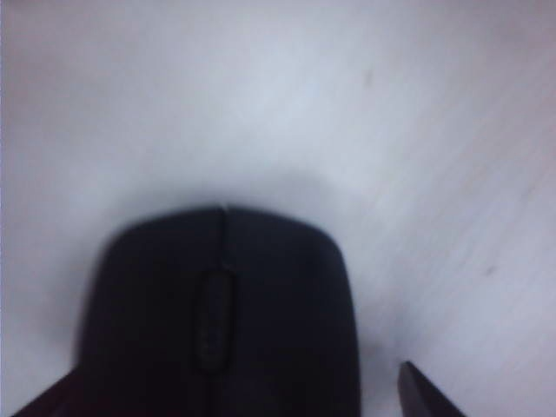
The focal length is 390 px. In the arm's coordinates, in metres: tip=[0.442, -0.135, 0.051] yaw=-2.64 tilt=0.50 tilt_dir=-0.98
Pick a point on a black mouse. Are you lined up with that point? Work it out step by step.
Black mouse: at (226, 313)
Going straight down, the gripper lands at: (246, 367)
Offset right in the picture ≈ -0.005 m
Offset up in the picture ≈ 0.014 m
Picture right, in the arm's axes = (cos(yaw), sin(yaw)) = (cos(-2.64), sin(-2.64)) = (-0.877, -0.481)
Picture up, in the arm's axes = (-sin(yaw), cos(yaw)) = (0.481, -0.877)
Move = offset right · picture right + offset up · picture up = -0.005 · (-0.877, -0.481) + 0.014 · (0.481, -0.877) = (0.011, -0.010) m
New position = tip + move = (0.442, -0.135) + (0.011, -0.010) = (0.453, -0.145) m
Length of the move = √(0.011² + (-0.010)²) = 0.015 m
Lined up (within 0.02 m)? 0.015 < 0.02, so yes
